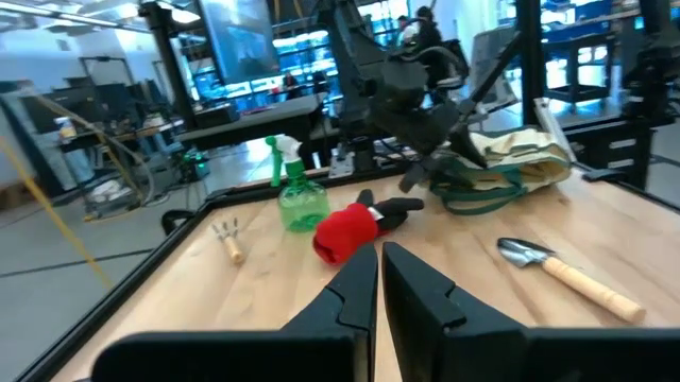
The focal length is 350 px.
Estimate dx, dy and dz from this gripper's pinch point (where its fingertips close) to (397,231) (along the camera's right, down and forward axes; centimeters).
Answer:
(7.2, 3.7, 40.5)

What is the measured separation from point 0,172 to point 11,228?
1091mm

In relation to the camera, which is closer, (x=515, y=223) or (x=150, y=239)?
(x=515, y=223)

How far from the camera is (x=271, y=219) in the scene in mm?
671

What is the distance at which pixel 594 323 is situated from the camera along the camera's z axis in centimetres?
29.0

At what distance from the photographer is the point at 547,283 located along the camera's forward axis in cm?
34.5

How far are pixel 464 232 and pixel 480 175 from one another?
105 mm

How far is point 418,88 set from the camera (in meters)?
0.478

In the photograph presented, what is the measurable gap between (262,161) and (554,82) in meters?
3.480

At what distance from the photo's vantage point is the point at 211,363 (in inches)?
1.43

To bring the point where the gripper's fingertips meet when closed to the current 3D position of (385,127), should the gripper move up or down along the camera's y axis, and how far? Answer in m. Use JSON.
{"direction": "up", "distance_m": 0.124}

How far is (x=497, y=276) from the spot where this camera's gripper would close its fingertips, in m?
0.316

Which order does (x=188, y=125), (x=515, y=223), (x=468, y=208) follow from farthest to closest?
(x=188, y=125) → (x=468, y=208) → (x=515, y=223)

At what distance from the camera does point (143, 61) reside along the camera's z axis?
521.8 cm

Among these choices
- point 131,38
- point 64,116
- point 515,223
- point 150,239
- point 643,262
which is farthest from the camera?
point 131,38

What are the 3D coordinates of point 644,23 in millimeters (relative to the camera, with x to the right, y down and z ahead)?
(581, -329, 657)

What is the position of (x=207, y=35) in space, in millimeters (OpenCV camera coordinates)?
(-375, -442, 949)

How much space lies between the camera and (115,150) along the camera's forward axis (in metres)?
4.223

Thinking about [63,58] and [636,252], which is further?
[63,58]

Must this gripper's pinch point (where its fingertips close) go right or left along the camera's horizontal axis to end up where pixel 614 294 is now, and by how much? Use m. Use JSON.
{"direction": "right", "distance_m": 0.221}

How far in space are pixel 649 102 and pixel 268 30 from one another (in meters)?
1.325

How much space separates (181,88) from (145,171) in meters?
3.942

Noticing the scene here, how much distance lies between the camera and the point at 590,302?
311mm

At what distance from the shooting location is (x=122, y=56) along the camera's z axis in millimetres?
5071

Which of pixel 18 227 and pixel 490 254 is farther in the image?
pixel 18 227

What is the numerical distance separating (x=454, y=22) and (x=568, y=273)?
4.674 m

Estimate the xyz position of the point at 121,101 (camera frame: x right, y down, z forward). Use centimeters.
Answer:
(-288.1, -121.5, 444.1)
